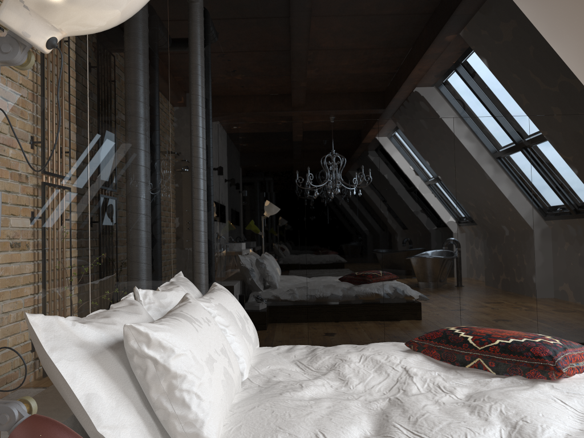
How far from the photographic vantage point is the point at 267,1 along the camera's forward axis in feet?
14.7

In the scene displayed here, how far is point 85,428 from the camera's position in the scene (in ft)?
4.11

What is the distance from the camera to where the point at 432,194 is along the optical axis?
14.5 ft

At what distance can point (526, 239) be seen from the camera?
4.39 metres

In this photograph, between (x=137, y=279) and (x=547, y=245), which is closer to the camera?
(x=137, y=279)

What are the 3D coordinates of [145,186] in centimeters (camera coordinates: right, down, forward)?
(-85, -19, 293)

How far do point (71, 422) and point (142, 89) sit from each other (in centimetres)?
199

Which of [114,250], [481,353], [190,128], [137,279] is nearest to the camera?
[481,353]

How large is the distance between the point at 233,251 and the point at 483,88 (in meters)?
2.62

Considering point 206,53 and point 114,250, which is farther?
point 206,53

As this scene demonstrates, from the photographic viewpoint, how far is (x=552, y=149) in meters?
4.42

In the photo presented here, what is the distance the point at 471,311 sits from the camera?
14.4ft

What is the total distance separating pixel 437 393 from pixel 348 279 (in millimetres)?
2438

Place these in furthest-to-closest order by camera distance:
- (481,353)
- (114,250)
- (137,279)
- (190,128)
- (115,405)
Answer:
(190,128) > (137,279) > (114,250) > (481,353) > (115,405)

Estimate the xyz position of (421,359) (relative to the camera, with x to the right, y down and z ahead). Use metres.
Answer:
(0.60, 0.66, 2.37)

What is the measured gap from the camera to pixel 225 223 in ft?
14.5

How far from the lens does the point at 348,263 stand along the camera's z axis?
4397mm

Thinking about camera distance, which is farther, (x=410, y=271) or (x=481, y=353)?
(x=410, y=271)

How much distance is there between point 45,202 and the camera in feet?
5.71

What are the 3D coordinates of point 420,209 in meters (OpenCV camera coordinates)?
(1.12, -0.09, 4.41)

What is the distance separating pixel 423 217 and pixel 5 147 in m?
3.53

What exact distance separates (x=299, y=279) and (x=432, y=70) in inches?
85.6

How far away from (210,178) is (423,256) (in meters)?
1.98
